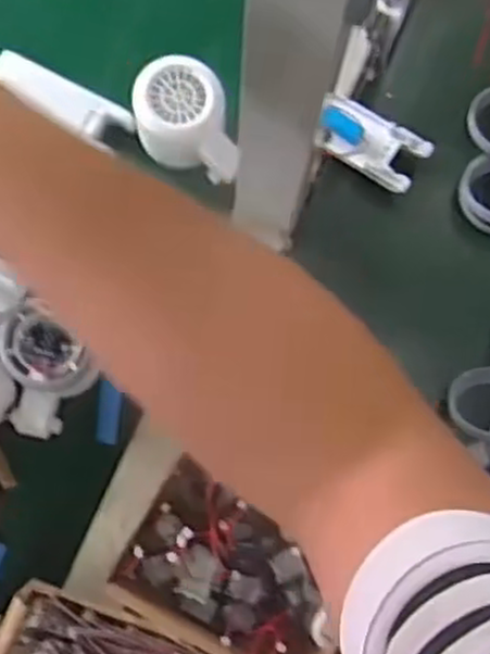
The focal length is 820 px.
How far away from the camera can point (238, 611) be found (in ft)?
1.609

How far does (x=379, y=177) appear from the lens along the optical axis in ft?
1.823

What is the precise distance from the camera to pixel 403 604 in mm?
259

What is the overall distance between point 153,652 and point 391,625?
25.8 centimetres

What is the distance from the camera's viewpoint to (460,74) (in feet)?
1.918

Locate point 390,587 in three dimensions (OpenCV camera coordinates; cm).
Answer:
(4.8, 8.6, 26.4)

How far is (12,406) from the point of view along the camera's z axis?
513 millimetres

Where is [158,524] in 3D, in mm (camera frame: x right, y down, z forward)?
(-53, 121, 495)

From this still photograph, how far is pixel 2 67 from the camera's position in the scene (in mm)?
576

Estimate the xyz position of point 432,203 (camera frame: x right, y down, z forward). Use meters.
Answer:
(0.128, -0.082, 0.558)

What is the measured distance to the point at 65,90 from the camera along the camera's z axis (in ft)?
1.888

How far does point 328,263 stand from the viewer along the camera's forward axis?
1.823ft

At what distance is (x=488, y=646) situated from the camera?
0.239m
